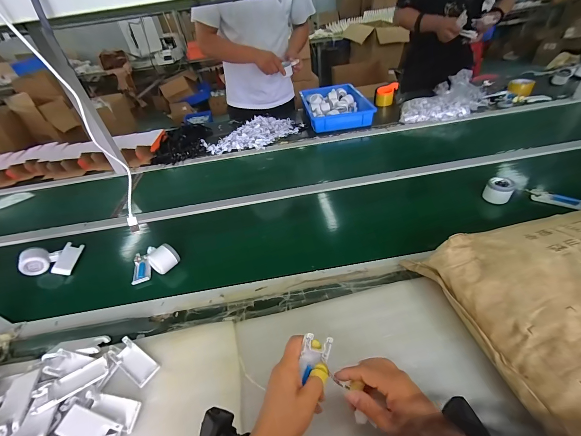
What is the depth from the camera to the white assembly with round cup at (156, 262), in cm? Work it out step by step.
Edges: (132, 276), (180, 257)
True span across the view ≈ 12.7 cm
Span in the image = sqrt((180 - 132)^2 + (276 - 257)^2) = 52 px
Focal length ≈ 260 px
Distance = focal length * true span / span in the image = 260 * 12.7 / 52 = 63.5 cm
